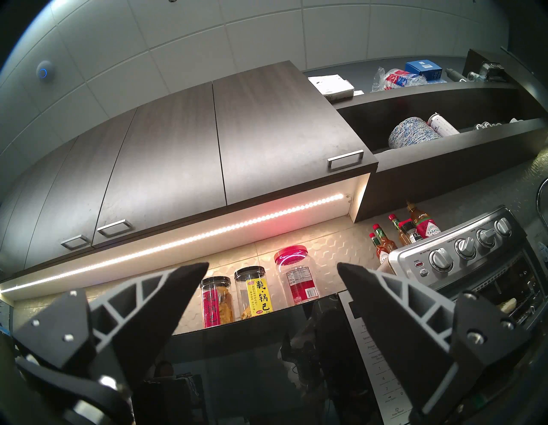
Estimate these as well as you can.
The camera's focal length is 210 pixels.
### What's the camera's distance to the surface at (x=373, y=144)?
1019 mm

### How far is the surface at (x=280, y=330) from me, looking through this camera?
344 mm

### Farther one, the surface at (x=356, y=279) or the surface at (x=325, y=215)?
the surface at (x=325, y=215)

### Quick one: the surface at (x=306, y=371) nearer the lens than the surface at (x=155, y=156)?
yes

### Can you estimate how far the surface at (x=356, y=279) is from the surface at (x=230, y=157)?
654 mm

